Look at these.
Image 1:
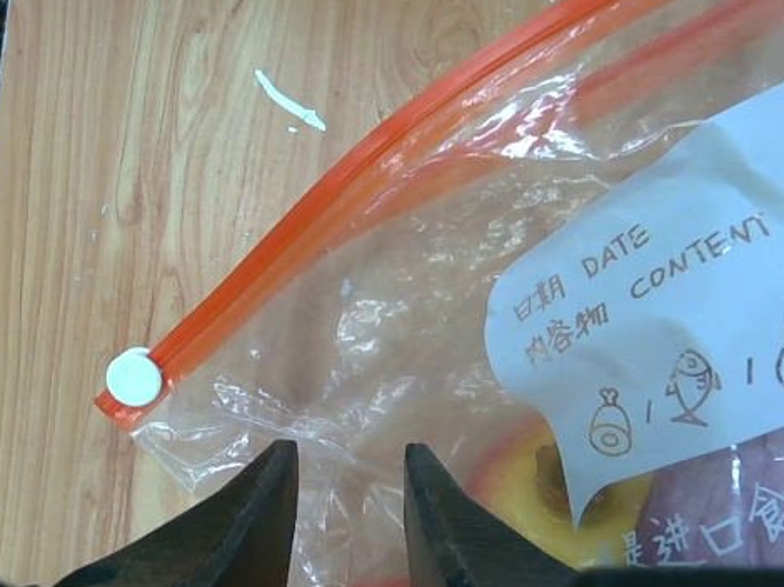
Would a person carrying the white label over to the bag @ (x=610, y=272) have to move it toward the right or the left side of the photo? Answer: left
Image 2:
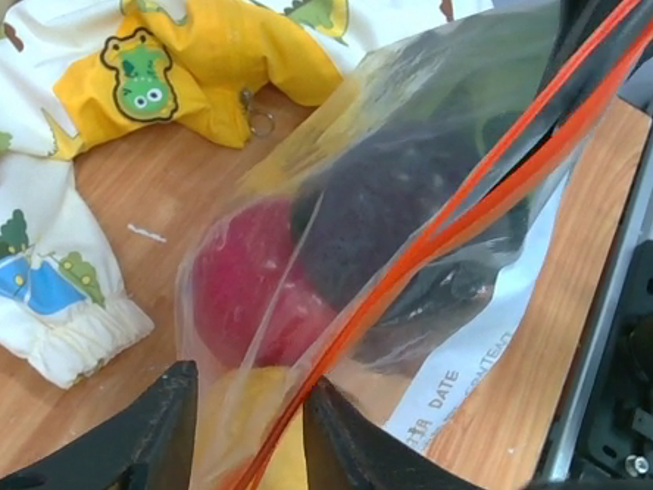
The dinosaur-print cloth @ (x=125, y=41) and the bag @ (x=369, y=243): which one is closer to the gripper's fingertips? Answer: bag
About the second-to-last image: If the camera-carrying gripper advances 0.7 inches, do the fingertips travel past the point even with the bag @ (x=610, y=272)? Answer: yes
